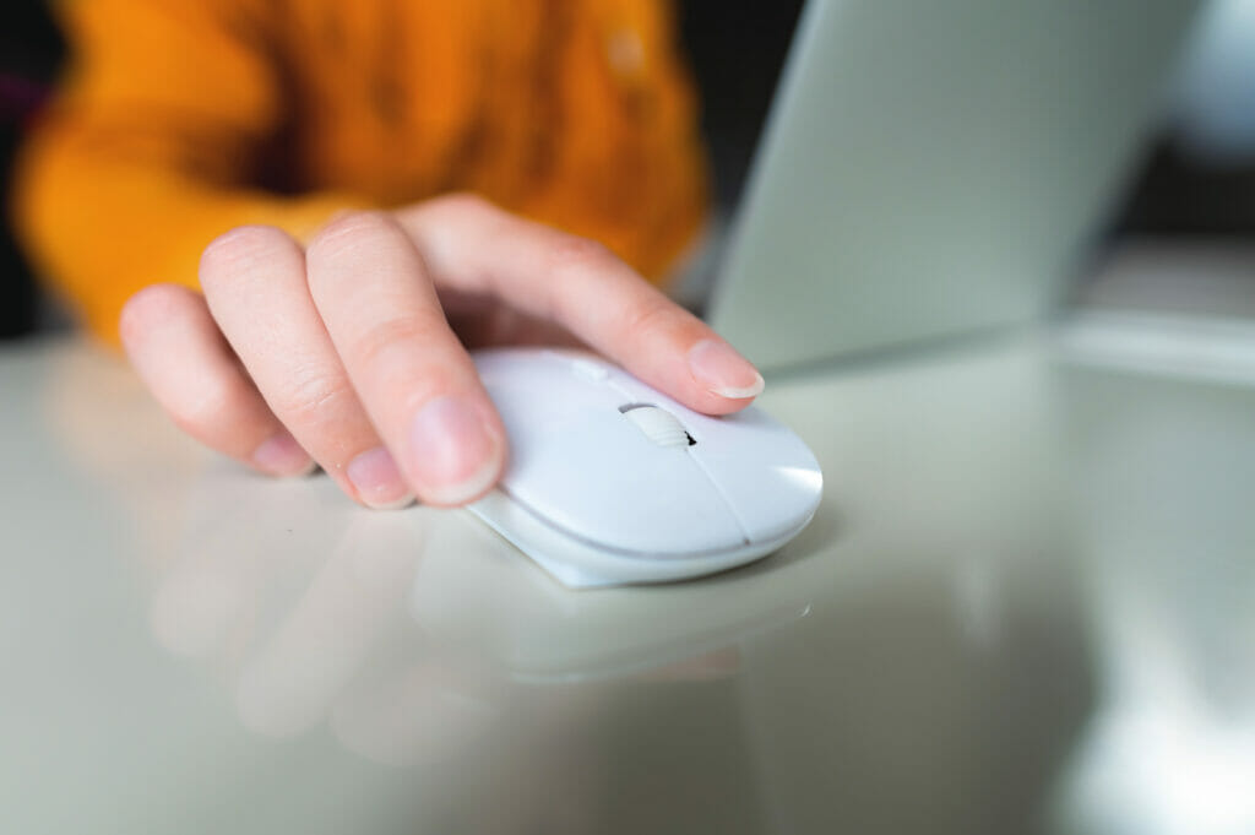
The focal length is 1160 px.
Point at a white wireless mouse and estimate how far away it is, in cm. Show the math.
Pixel: (635, 473)
Endpoints: (510, 440), (808, 519)
Apparent size = √((808 − 510)² + (519 − 440)²) = 308 px
Actual size ≈ 5.8 cm
Depth = focal length × actual size / apparent size = 1160 × 5.8 / 308 = 21.8 cm
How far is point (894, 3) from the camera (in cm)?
29.8
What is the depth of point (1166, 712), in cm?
17.5
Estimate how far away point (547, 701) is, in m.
0.181
